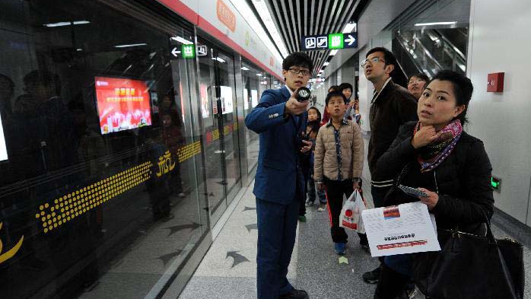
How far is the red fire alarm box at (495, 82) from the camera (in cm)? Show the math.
Opposite edges: (495, 72), (495, 93)
True size: about 23.8 cm
Size in pixels = 93 - 72 = 21 px
Focal length: about 310 px
Depth = focal length * true size / size in pixels = 310 * 23.8 / 21 = 351.3 cm
